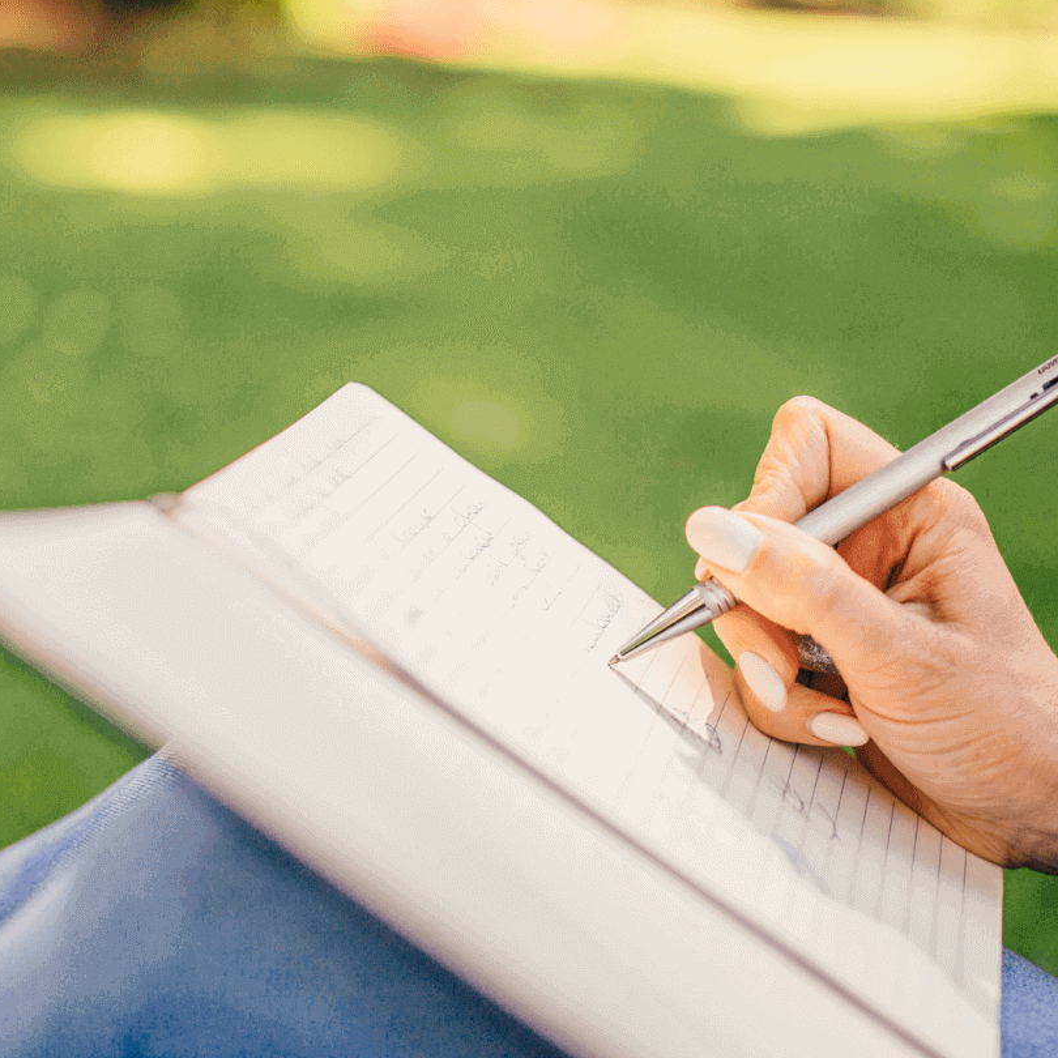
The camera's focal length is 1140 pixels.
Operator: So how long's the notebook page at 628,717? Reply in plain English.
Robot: Approximately 17.7 cm.
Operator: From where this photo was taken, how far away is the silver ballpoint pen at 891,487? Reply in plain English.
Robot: Depth: 26.7 cm.
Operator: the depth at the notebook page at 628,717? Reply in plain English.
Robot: The notebook page at 628,717 sits about 22.3 cm away.
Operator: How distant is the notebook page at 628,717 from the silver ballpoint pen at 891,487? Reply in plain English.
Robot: Around 9.1 cm, point to point.
